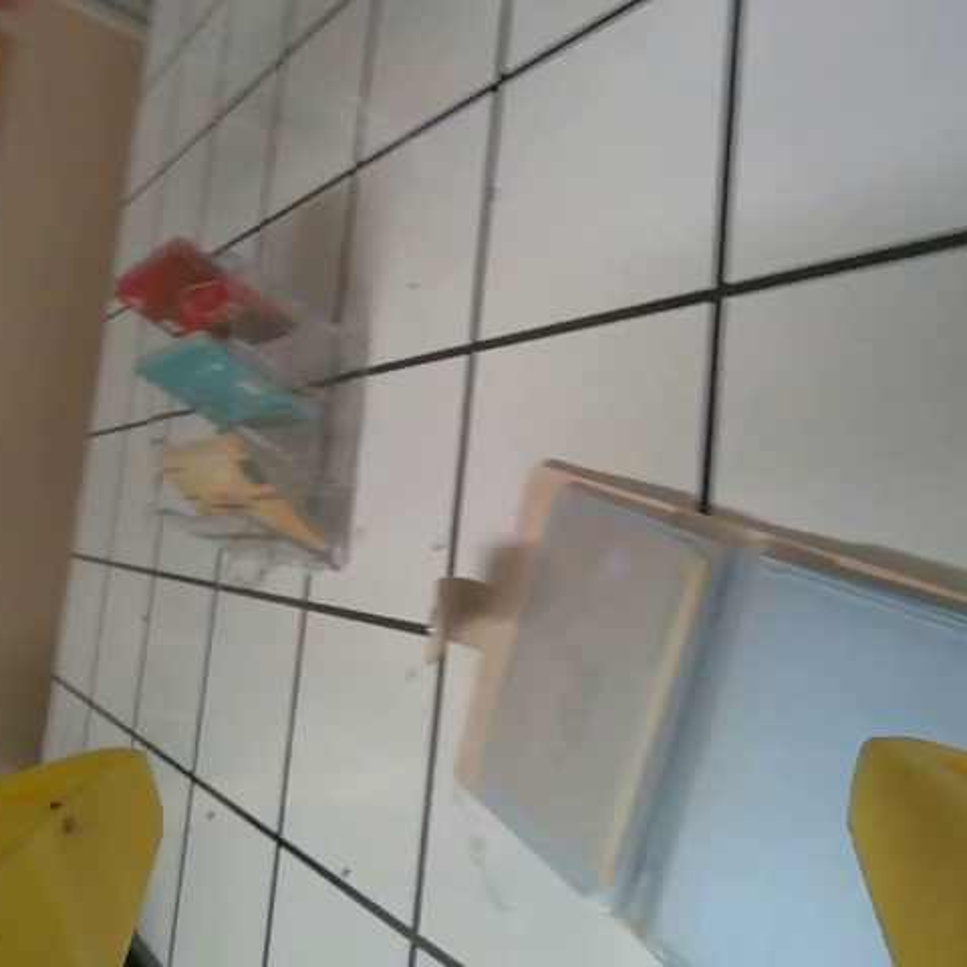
Scanning this image right to left, as in Arabic, would you reach the tray located at (x=258, y=448) after or before the centre?
Options: after | before
after
If the camera turned away from the card holder located at (x=788, y=685) by mistake, from which edge of the view would the card holder located at (x=788, y=685) leave, right or left?
Options: left | right
right
